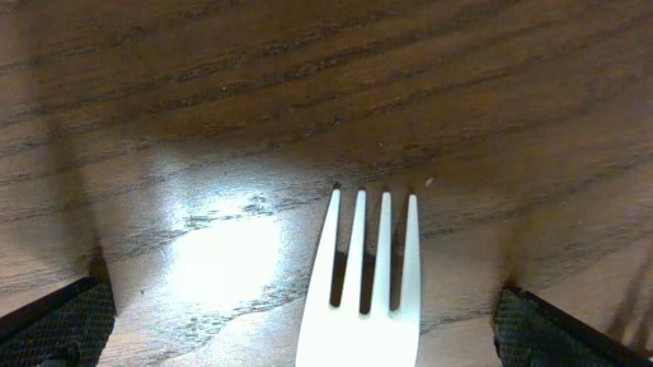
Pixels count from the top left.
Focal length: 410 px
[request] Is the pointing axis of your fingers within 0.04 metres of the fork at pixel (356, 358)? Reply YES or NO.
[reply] YES
